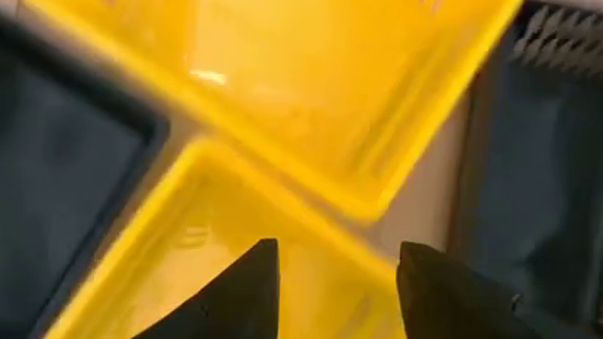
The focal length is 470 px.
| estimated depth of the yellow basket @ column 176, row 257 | 221 mm. |
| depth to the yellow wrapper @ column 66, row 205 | Not found. |
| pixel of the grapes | Not visible. |
